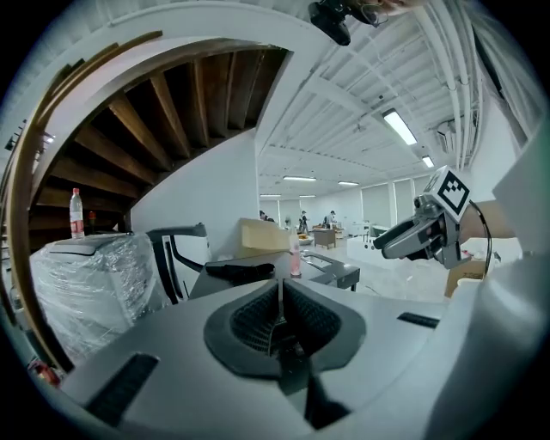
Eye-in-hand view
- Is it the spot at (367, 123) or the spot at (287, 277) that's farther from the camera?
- The spot at (367, 123)
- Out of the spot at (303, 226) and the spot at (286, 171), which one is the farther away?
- The spot at (303, 226)
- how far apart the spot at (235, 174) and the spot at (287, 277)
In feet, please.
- ~5.1 ft
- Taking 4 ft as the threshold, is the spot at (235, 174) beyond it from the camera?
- Yes
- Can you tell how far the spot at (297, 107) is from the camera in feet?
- ~4.9 ft
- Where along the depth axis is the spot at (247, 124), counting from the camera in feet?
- ~5.3 ft
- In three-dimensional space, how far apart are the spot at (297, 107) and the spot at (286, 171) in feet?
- ~8.3 ft
